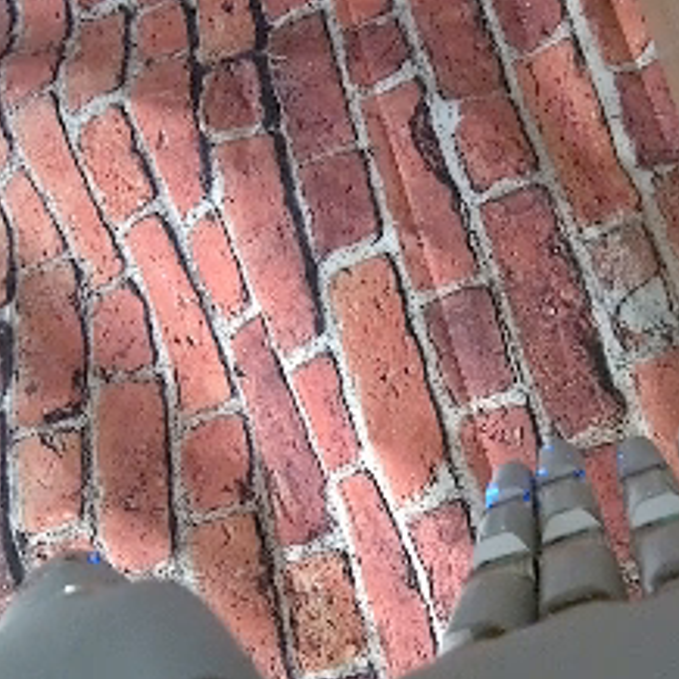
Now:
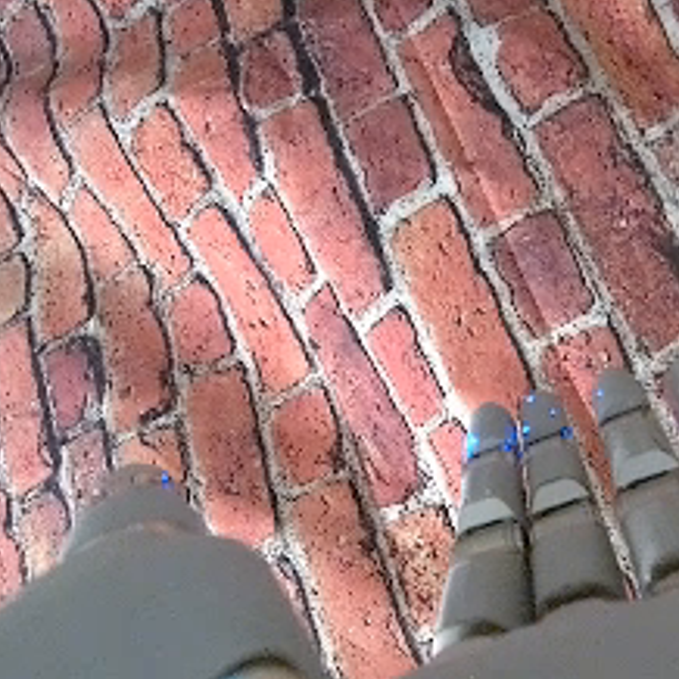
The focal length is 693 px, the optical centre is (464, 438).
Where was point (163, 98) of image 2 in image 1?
[119, 100]
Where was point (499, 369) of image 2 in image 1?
[417, 429]
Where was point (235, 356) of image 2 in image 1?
[155, 369]
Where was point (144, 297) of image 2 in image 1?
[69, 292]
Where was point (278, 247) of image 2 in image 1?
[216, 270]
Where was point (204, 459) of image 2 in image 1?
[106, 470]
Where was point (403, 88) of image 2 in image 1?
[362, 142]
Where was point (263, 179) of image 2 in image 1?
[209, 201]
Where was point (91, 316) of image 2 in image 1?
[9, 301]
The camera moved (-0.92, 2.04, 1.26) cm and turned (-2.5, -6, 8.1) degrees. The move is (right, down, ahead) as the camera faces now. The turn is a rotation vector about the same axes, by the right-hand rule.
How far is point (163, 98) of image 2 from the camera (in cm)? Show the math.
Match in image 1: (119, 100)
Lens distortion: small, but non-square pixels can throw off triangulation
Depth ≈ 65.7 cm
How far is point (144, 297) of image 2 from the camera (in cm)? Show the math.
Match in image 1: (69, 292)
Lens distortion: small, but non-square pixels can throw off triangulation
Depth ≈ 71.7 cm
